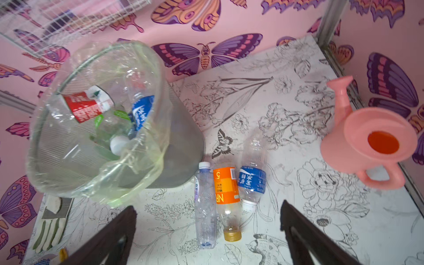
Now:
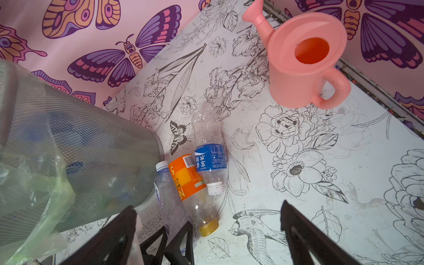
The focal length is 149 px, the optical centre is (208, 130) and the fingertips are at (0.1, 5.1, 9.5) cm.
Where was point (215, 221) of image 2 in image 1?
[239, 233]
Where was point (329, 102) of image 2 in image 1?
[374, 183]
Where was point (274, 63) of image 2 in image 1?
[346, 136]
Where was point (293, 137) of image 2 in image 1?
[328, 194]
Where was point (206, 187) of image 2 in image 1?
[241, 201]
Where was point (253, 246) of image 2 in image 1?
out of view
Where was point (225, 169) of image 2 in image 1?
[262, 194]
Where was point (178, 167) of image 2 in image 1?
[224, 175]
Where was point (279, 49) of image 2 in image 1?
[356, 127]
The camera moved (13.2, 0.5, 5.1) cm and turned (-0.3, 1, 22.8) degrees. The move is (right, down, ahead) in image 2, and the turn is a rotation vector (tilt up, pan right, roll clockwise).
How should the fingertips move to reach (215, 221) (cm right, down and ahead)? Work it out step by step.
Match in image 1: (239, 233)
Lens distortion: small
Without the rotation = (239, 233) rotated by (0.3, -1, -22.8) degrees = (273, 212)
Disparity in x = 273 - 215 = 58 px
Pixels from centre = 273 - 208 = 65 px
Depth = (focal length * move right - pixels from centre * move ahead) / disparity = (149 * 13.2 - 65 * 5.1) / 58 = (1966.8 - 331.5) / 58 = 1635.3 / 58 = 28.2 cm
Right of the camera ≈ 1.3 cm
Down from the camera ≈ 16.1 cm
From the fingertips = (right, down, depth) - fingertips = (1.3, 16.1, 28.2) - (0.1, 5.1, 9.5) = (1.2, 11.0, 18.7) cm
Between the fingers? no
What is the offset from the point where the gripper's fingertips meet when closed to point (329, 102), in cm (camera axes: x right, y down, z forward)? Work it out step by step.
Match in image 1: (374, 183)
Lens distortion: small
Without the rotation = (374, 183) rotated by (0.3, -1, -22.8) degrees = (375, 115)
Disparity in x = 375 - 329 = 46 px
Pixels from centre = 375 - 208 = 167 px
Depth = (focal length * move right - pixels from centre * move ahead) / disparity = (149 * 13.2 - 167 * 5.1) / 46 = (1966.8 - 851.7) / 46 = 1115.1 / 46 = 24.2 cm
Right of the camera ≈ 19.6 cm
Down from the camera ≈ -4.1 cm
From the fingertips = (right, down, depth) - fingertips = (19.6, -4.1, 24.2) - (0.1, 5.1, 9.5) = (19.5, -9.2, 14.7) cm
Between the fingers? no
